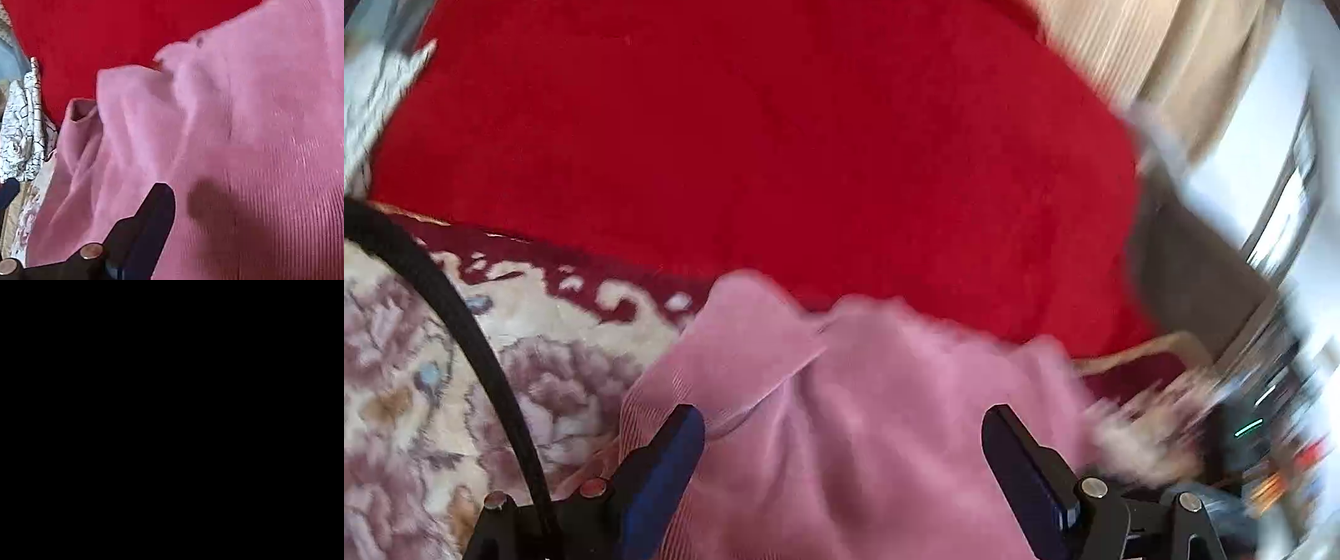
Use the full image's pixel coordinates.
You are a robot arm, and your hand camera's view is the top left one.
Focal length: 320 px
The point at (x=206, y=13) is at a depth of 37.1 cm.
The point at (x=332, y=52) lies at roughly 13.6 cm from the camera.
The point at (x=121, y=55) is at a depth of 53.1 cm.
